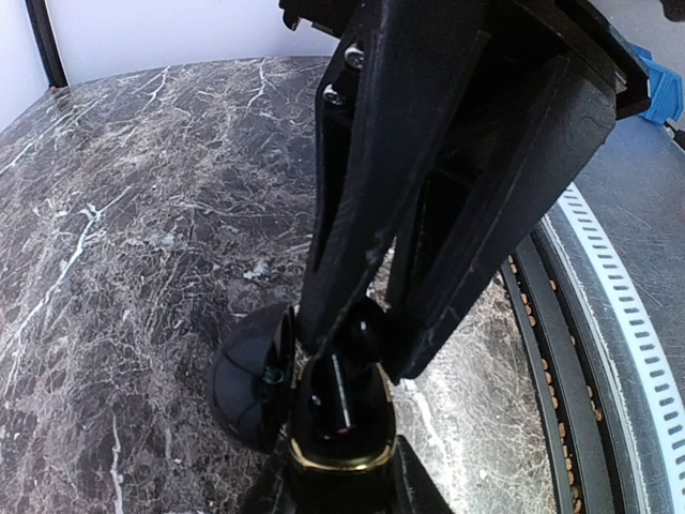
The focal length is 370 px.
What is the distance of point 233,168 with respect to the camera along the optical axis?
0.320 meters

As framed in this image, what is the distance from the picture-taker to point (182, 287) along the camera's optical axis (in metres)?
0.231

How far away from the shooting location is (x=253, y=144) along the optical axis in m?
0.347

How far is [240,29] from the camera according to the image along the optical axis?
56.0cm

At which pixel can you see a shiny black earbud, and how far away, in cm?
(362, 321), 7.3 cm

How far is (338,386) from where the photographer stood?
73mm

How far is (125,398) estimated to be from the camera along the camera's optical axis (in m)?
0.177

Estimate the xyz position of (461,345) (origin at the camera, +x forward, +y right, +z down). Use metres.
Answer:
(0.206, 0.076, 0.052)

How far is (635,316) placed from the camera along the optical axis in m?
0.212

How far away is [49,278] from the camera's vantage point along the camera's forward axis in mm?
231

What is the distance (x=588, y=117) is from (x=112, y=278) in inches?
10.97

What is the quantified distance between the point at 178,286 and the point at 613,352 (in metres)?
0.300

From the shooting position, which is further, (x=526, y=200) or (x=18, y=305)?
(x=18, y=305)

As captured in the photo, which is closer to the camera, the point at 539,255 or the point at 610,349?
the point at 610,349

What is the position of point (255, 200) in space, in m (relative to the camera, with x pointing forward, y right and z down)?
(0.289, -0.063, -0.046)

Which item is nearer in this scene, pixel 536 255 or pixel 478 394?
pixel 478 394

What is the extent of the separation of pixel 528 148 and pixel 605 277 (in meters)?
0.252

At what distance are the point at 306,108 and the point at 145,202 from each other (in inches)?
8.37
